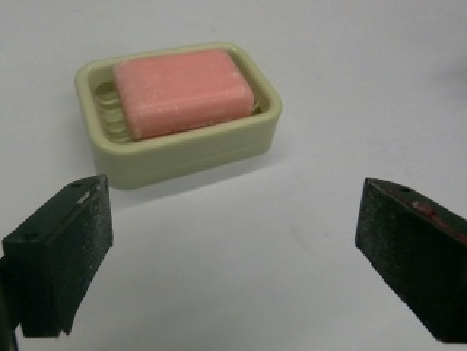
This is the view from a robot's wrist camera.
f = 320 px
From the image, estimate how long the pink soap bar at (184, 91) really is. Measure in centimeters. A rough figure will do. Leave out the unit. 7
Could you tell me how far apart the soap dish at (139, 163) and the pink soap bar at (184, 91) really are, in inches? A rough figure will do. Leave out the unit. 2
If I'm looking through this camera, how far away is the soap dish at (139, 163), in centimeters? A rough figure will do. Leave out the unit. 18
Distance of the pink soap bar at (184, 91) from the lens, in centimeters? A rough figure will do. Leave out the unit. 18
